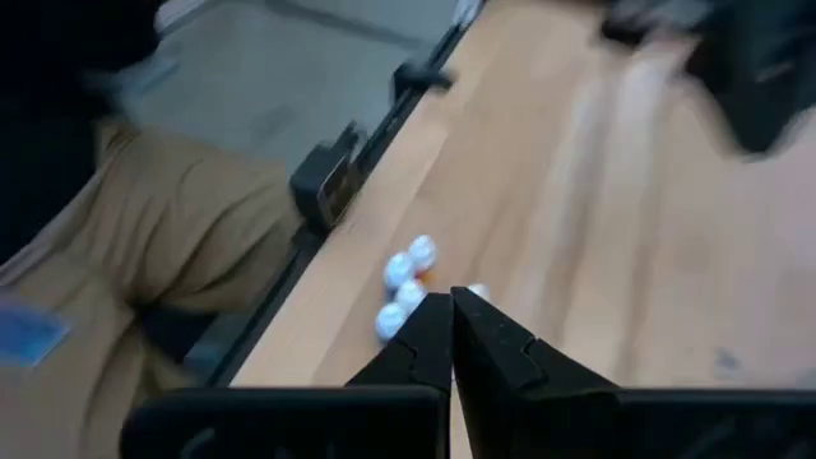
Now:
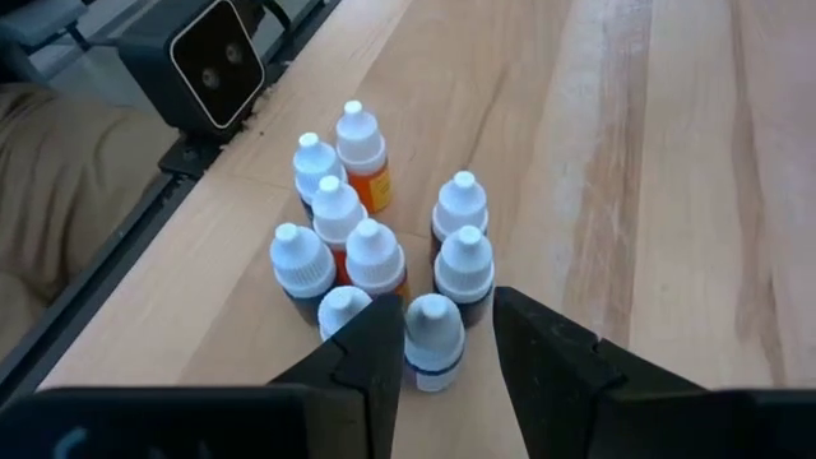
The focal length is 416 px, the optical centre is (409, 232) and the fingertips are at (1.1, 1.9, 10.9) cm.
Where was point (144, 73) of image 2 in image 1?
[303, 197]
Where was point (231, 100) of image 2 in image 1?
[339, 208]
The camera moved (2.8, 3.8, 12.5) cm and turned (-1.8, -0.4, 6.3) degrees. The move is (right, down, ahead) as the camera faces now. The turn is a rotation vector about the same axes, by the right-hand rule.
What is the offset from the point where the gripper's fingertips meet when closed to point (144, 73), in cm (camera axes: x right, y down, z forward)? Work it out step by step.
In image 1: (303, 197)
Lens distortion: small
Without the rotation = (303, 197) rotated by (1.8, 0.4, -6.3) degrees = (302, 196)
Disparity in x = 302 - 144 = 158 px
Pixels from centre = 302 - 409 = -107 px
Depth = (focal length * move right - pixels from centre * move ahead) / disparity = (416 * 2.8 - (-107) * 12.5) / 158 = (1164.8 - (-1337.5)) / 158 = 2502.3 / 158 = 15.8 cm
Right of the camera = (x - centre x) * depth / focal length = (144 - 409) * 15.8 / 416 = -10.1 cm
Down from the camera = (y - centre y) * depth / focal length = (73 - 232) * 15.8 / 416 = -6.0 cm
Offset = (right, down, depth) - fingertips = (-10.1, -6.0, 15.8) - (1.1, 1.9, 10.9) = (-11.2, -7.9, 4.9) cm
Between the fingers? no
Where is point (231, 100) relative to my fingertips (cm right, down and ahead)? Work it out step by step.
In image 1: (339, 208)
Lens distortion: small
Without the rotation = (339, 208) rotated by (1.8, 0.4, -6.3) degrees = (339, 203)
Disparity in x = 339 - 231 = 108 px
Pixels from centre = 339 - 409 = -70 px
Depth = (focal length * move right - pixels from centre * move ahead) / disparity = (416 * 2.8 - (-70) * 12.5) / 108 = (1164.8 - (-875)) / 108 = 2039.8 / 108 = 18.9 cm
Right of the camera ~ -8.2 cm
Down from the camera ~ -6.1 cm
Offset = (right, down, depth) - fingertips = (-8.2, -6.1, 18.9) - (1.1, 1.9, 10.9) = (-9.3, -8.0, 8.0) cm
Between the fingers? no
